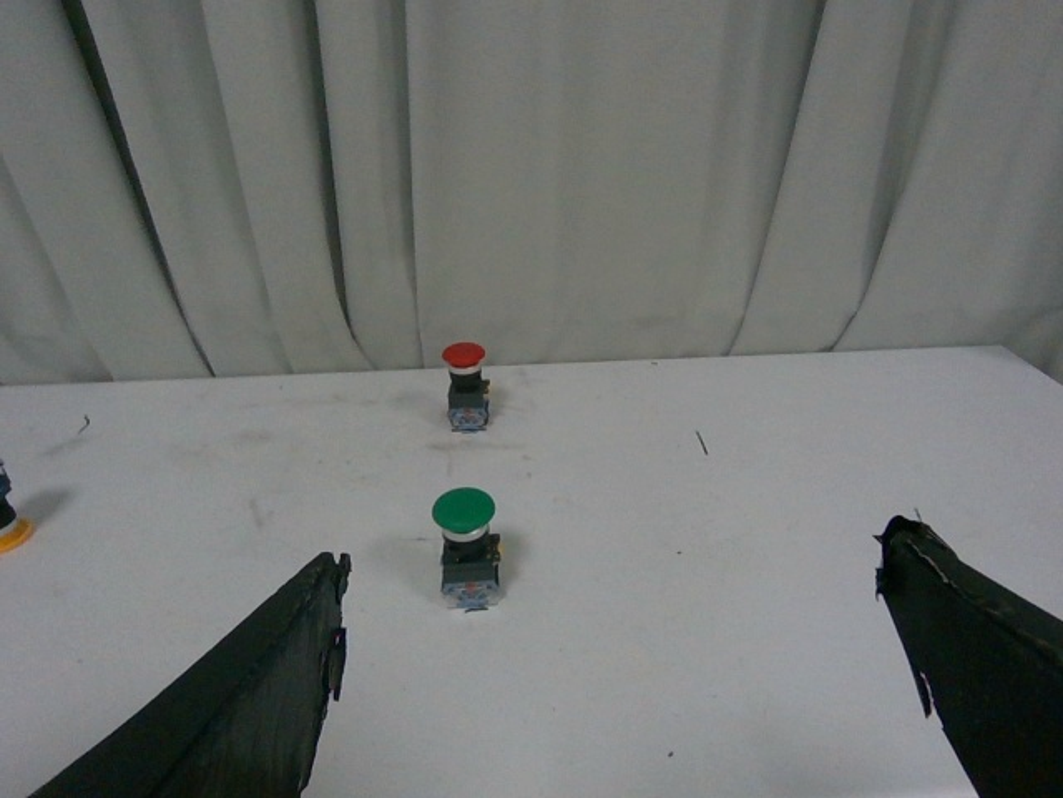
Is the green button seen at (462, 511) too wide for gripper fingers that max out at 6 cm?
Answer:
no
With the green button seen at (462, 511) as the destination, does the red button seen at (462, 356) travel closer to the camera or farther from the camera?
Answer:
closer
To get to the green button seen at (462, 511), what vertical direction in the photo does the red button seen at (462, 356) need to move in?
Answer:
down
